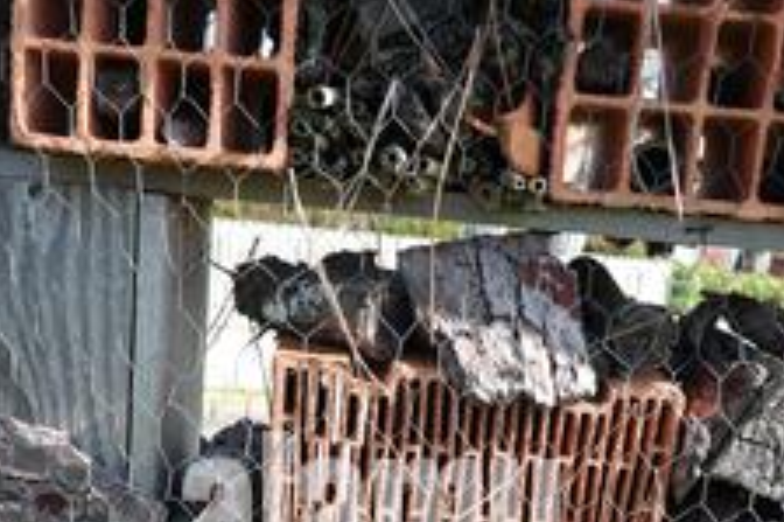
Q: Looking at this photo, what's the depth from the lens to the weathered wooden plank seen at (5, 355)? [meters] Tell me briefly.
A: Its depth is about 1.58 m.
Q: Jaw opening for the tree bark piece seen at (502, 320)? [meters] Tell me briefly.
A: My estimate is 0.12 m.
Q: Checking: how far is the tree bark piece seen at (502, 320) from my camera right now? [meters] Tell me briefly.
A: About 1.52 m.
